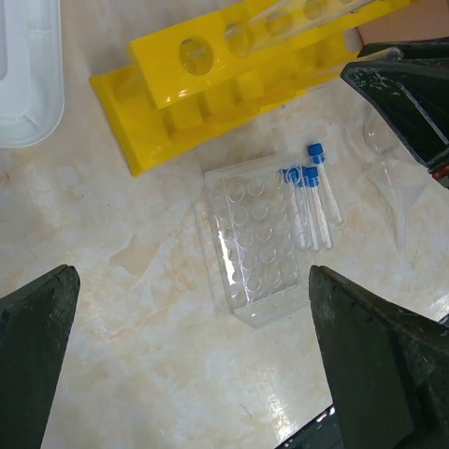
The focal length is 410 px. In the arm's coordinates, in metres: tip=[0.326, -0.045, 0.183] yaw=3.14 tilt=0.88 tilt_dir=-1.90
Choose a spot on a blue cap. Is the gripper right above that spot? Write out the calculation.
Blue cap: at (315, 152)
Where the gripper would land: (109, 238)
Offset right in the image: about 0.191 m
Offset up in the image: about 0.074 m
Image right, in the arm's axes = (cos(yaw), sin(yaw)) = (cos(3.14), sin(3.14)) = (-1.000, 0.002)
Image up, in the arm's axes = (-sin(yaw), cos(yaw)) = (-0.002, -1.000)
Move = offset right * image right + offset up * image up = 0.191 * (-1.000, 0.002) + 0.074 * (-0.002, -1.000) = (-0.191, -0.074) m
Target = tip + move = (0.326, -0.045) + (-0.191, -0.074) = (0.135, -0.119) m
Distance to move = sqrt((-0.191)^2 + (-0.074)^2) = 0.205 m
Lined up (within 0.02 m)? 0.205 >= 0.02, so no
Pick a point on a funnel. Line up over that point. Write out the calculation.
Funnel: at (398, 177)
Where the gripper would land: (109, 238)
Offset right in the image: about 0.315 m
Offset up in the image: about 0.056 m
Image right, in the arm's axes = (cos(yaw), sin(yaw)) = (cos(3.14), sin(3.14)) = (-1.000, 0.002)
Image up, in the arm's axes = (-sin(yaw), cos(yaw)) = (-0.002, -1.000)
Move = offset right * image right + offset up * image up = 0.315 * (-1.000, 0.002) + 0.056 * (-0.002, -1.000) = (-0.315, -0.055) m
Target = tip + move = (0.326, -0.045) + (-0.315, -0.055) = (0.011, -0.100) m
Distance to move = sqrt((-0.315)^2 + (-0.055)^2) = 0.320 m
Already lined up (within 0.02 m)? 0.320 >= 0.02, so no
